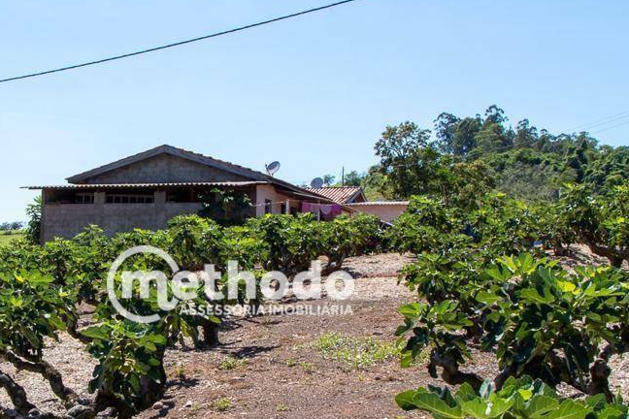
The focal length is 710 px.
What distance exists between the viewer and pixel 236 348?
10.8 metres

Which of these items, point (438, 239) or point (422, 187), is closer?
point (438, 239)

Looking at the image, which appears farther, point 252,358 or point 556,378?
point 252,358

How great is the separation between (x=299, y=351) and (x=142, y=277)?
12.1 ft

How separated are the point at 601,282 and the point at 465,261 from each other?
13.6ft

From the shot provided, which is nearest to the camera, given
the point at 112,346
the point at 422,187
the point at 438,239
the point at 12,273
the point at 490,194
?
the point at 112,346

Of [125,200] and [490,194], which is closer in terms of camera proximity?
[490,194]

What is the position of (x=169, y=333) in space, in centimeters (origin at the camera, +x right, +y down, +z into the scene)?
(-149, 127, 709)

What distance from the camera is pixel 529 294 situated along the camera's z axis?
3.88 m

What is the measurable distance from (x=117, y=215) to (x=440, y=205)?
35.5ft

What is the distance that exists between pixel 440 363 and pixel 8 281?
3.97 metres

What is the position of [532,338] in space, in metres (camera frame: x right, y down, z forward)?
(1.14, 0.70, 4.02)

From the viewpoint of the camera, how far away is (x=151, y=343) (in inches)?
207

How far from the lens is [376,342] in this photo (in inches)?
410

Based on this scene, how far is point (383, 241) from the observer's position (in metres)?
21.5

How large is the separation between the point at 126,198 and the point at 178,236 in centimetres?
1322

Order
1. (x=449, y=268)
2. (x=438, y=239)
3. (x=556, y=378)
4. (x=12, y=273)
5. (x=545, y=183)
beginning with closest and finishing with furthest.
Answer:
(x=556, y=378)
(x=12, y=273)
(x=449, y=268)
(x=438, y=239)
(x=545, y=183)

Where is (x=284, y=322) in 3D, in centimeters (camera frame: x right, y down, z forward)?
(-56, 207, 1295)

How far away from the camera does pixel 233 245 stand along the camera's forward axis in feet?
41.6

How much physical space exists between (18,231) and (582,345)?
31.7 metres

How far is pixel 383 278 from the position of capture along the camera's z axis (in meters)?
18.4

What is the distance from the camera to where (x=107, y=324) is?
5.36 meters

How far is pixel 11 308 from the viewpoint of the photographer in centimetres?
550
